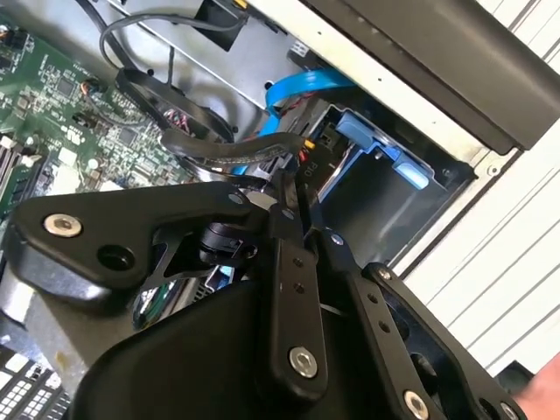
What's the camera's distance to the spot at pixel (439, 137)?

Approx. 13.6 centimetres

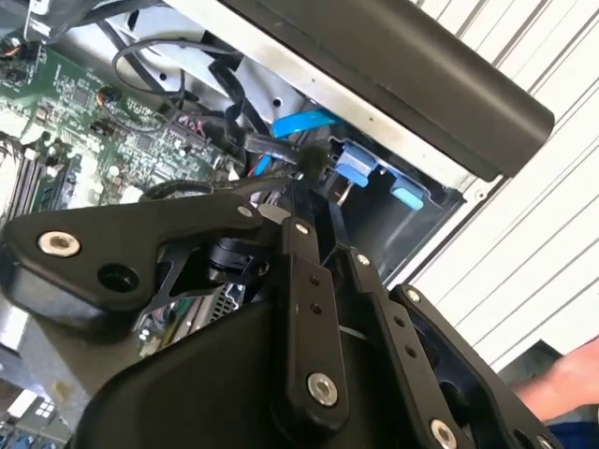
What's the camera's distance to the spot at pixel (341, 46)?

Approx. 13.8 centimetres

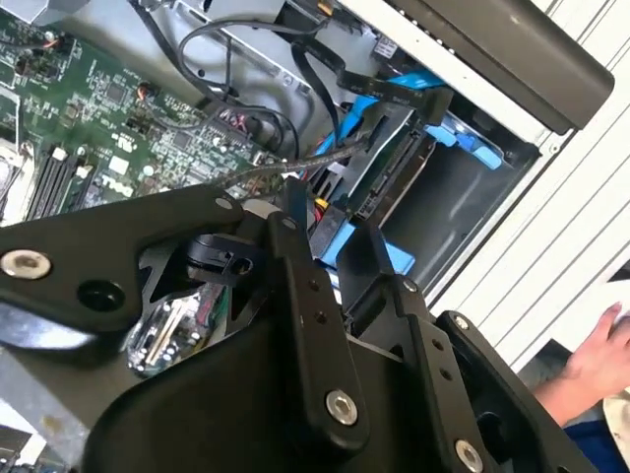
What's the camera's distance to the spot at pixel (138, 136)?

Approx. 31.7 centimetres

